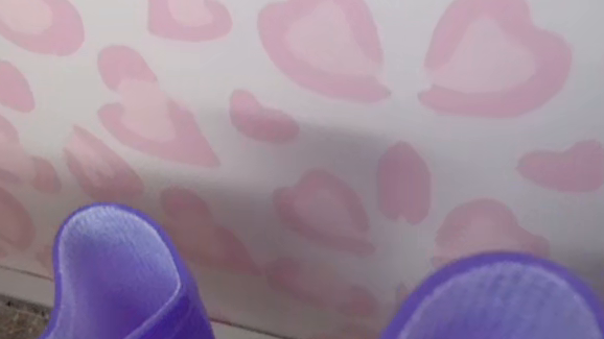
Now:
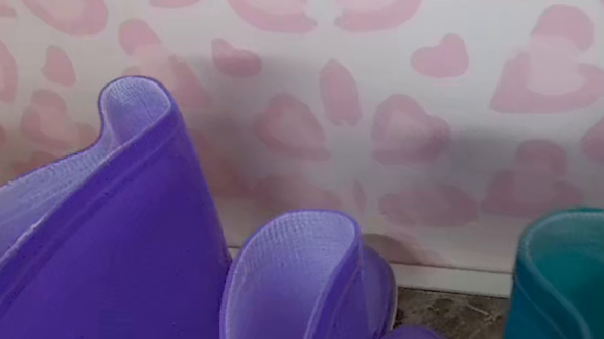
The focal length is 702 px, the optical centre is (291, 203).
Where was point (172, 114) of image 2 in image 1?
[179, 304]
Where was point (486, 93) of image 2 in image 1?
out of view
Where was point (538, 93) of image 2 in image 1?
out of view
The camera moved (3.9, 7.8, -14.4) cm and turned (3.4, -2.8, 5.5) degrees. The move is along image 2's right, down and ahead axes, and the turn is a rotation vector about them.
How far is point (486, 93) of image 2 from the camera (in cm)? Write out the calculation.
Same point in image 1: out of view, so can't triangulate
Depth: about 45.8 cm
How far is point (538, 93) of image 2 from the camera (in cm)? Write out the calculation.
Same point in image 1: out of view, so can't triangulate
Depth: about 44.6 cm
